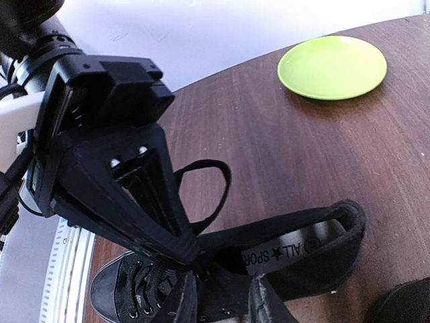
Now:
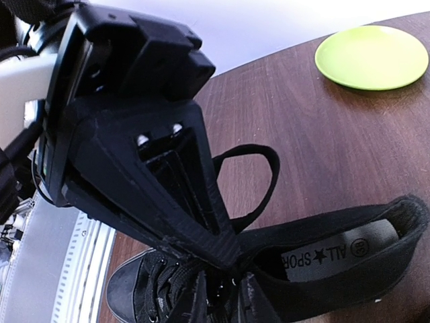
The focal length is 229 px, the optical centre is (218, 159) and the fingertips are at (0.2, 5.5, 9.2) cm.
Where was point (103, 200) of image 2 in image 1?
[86, 211]
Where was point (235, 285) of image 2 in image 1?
[200, 279]
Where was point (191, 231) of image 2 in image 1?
[157, 234]
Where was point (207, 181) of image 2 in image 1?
[169, 192]
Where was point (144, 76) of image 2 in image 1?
[115, 110]
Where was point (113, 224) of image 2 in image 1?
[95, 230]
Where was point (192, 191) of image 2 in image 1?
[158, 200]
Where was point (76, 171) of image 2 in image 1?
[64, 188]
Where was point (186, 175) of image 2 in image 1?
[153, 188]
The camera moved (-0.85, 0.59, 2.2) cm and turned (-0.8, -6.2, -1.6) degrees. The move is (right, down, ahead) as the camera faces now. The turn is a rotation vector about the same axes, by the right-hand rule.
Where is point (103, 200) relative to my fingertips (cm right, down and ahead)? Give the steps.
Match in image 1: (86, 211)
Lens distortion: too large to triangulate
Depth ≈ 8.4 cm
Right of the camera ≈ -4.7 cm
Down from the camera ≈ 1.7 cm
From the fingertips = (right, down, depth) − fingertips = (-4.7, 1.7, 8.4) − (0.2, 5.5, 9.2) = (-4.9, -3.8, -0.8) cm
Between the fingers? no
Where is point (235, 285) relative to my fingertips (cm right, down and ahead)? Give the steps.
Match in image 1: (200, 279)
Lens distortion: too large to triangulate
Depth ≈ 10.9 cm
Right of the camera ≈ 0.9 cm
Down from the camera ≈ 6.7 cm
From the fingertips = (right, down, depth) − fingertips = (0.9, 6.7, 10.9) − (0.2, 5.5, 9.2) = (0.7, 1.2, 1.7) cm
Between the fingers? maybe
